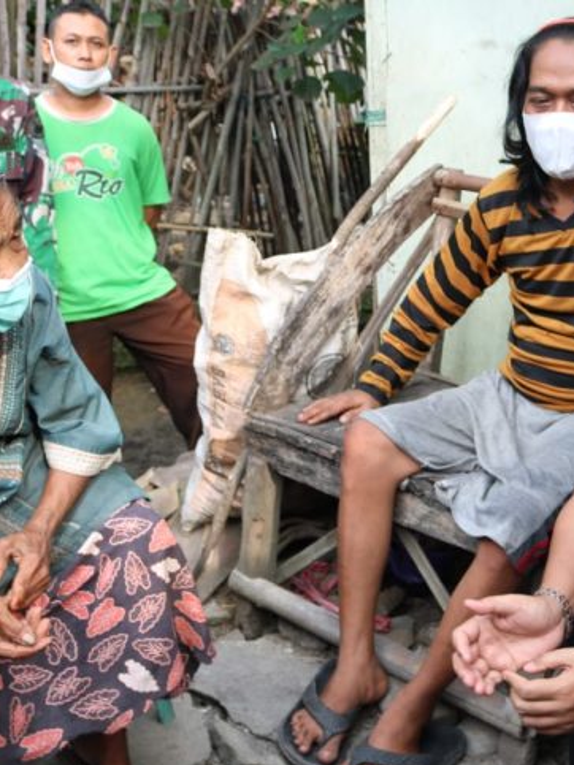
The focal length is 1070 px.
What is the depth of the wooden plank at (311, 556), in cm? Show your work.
Endpoints: (276, 577), (338, 537)
True size ≈ 22.2 cm
Size in pixels = sqrt((338 - 276)^2 + (577 - 537)^2) = 74 px
Depth = focal length * true size / size in pixels = 1070 * 22.2 / 74 = 321.0 cm
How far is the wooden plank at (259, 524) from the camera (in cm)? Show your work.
Endpoints: (263, 459), (254, 577)
True size ≈ 35.5 cm
Size in pixels = sqrt((263 - 254)^2 + (577 - 459)^2) = 118 px
Depth = focal length * true size / size in pixels = 1070 * 35.5 / 118 = 321.9 cm
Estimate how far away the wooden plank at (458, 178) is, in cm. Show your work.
Endpoints: (433, 176), (487, 183)
True size ≈ 17.8 cm
Size in pixels = sqrt((487 - 433)^2 + (183 - 176)^2) = 54 px
Depth = focal length * true size / size in pixels = 1070 * 17.8 / 54 = 352.7 cm
